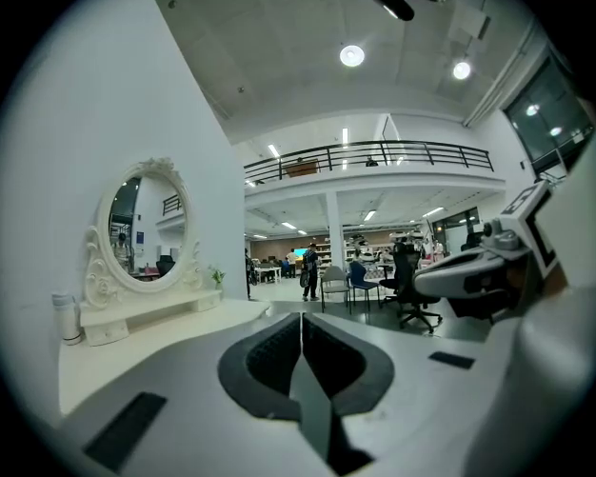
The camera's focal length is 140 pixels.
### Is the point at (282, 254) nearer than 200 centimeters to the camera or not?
No.

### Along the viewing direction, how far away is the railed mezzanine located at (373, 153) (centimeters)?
303.9 centimeters.

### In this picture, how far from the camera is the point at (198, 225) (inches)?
33.4 inches.

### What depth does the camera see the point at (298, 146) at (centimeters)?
484.0 centimeters.

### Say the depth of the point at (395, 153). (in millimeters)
2840 millimeters.

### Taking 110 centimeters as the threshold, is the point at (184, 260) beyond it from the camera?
No.

